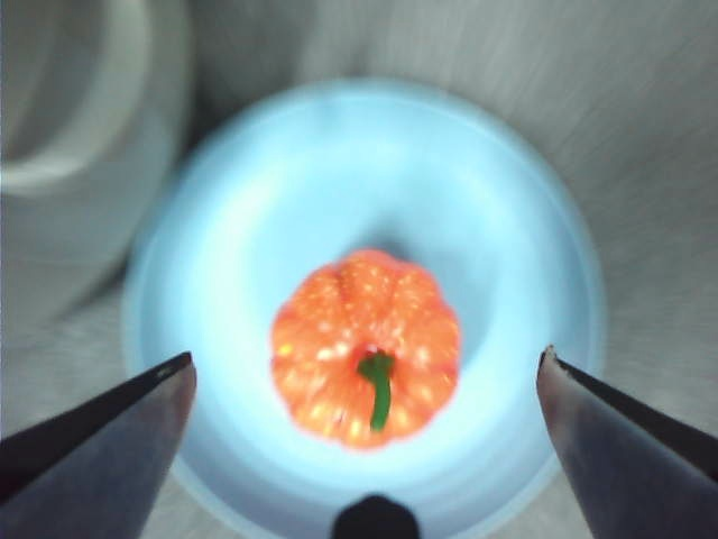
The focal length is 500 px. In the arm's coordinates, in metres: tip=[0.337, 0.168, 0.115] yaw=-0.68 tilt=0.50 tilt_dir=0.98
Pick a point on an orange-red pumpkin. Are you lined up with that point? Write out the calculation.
Orange-red pumpkin: at (367, 349)
Where the gripper would land: (372, 357)
Gap right in the picture ≈ -0.002 m
Gap up in the picture ≈ 0.002 m
Picture right, in the arm's axes = (cos(yaw), sin(yaw)) = (cos(-0.68), sin(-0.68)) = (0.778, -0.629)
Picture up, in the arm's axes = (-sin(yaw), cos(yaw)) = (0.629, 0.778)
Move = gap right × picture right + gap up × picture up = -0.002 × (0.778, -0.629) + 0.002 × (0.629, 0.778) = (0.000, 0.003) m
Goal = tip + move = (0.337, 0.168) + (0.000, 0.003) = (0.337, 0.171) m
Length of the move = √(0.000² + 0.003²) = 0.003 m
Lined up (within 0.02 m)? 0.003 < 0.02, so yes
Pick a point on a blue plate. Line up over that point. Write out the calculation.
Blue plate: at (338, 181)
Where the gripper would land: (372, 357)
Gap right in the picture ≈ -0.019 m
Gap up in the picture ≈ 0.080 m
Picture right, in the arm's axes = (cos(yaw), sin(yaw)) = (cos(-0.68), sin(-0.68)) = (0.778, -0.629)
Picture up, in the arm's axes = (-sin(yaw), cos(yaw)) = (0.629, 0.778)
Move = gap right × picture right + gap up × picture up = -0.019 × (0.778, -0.629) + 0.080 × (0.629, 0.778) = (0.036, 0.074) m
Goal = tip + move = (0.337, 0.168) + (0.036, 0.074) = (0.373, 0.242) m
Length of the move = √(0.036² + 0.074²) = 0.082 m
Lined up before the move (within 0.02 m)? 0.082 ≥ 0.02, so no
